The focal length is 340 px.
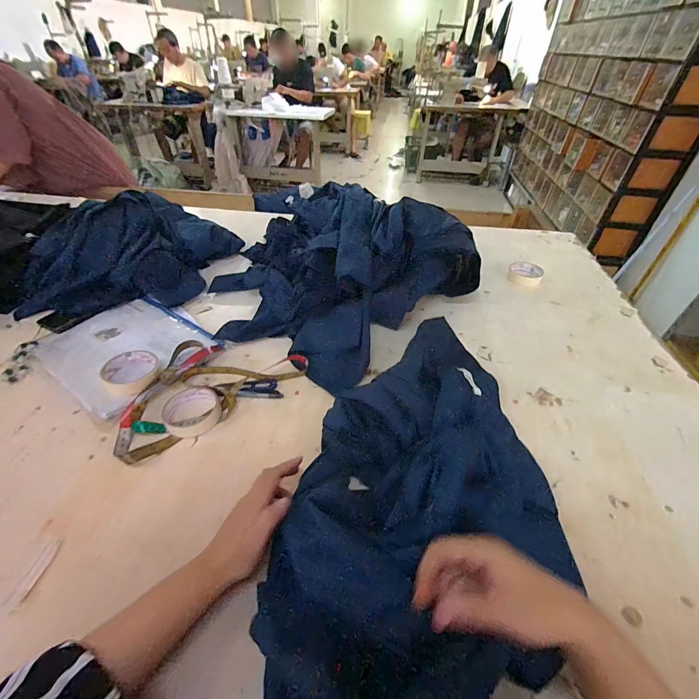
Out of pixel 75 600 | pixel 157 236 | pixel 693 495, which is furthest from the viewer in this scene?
pixel 157 236

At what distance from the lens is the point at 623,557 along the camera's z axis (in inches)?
15.66

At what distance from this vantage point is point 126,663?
0.941 ft

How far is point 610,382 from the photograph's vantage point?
0.60 metres

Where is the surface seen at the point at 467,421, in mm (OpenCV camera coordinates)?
(168, 102, 481)

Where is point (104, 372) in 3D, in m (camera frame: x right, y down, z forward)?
(-0.406, 0.039, 0.561)

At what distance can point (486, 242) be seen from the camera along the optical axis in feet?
3.34

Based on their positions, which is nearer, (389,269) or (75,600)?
(75,600)

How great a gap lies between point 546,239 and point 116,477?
1.21m

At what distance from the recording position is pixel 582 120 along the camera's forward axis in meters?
2.13

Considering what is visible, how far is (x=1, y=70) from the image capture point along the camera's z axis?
1138mm

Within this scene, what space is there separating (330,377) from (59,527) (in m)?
0.41

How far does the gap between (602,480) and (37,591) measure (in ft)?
2.28

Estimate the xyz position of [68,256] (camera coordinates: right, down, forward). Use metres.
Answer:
(-0.629, -0.208, 0.757)

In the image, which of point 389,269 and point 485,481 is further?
point 389,269

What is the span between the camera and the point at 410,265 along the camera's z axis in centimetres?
70.6

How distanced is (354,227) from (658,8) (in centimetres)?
213.7

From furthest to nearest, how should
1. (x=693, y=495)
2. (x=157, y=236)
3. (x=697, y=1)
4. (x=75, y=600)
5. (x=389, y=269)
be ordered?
1. (x=697, y=1)
2. (x=157, y=236)
3. (x=389, y=269)
4. (x=693, y=495)
5. (x=75, y=600)

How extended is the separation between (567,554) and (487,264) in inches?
27.98

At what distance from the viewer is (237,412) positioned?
0.54 metres

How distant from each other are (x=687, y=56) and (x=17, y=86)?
8.474 feet

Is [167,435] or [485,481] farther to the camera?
[167,435]

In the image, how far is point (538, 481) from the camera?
0.45m
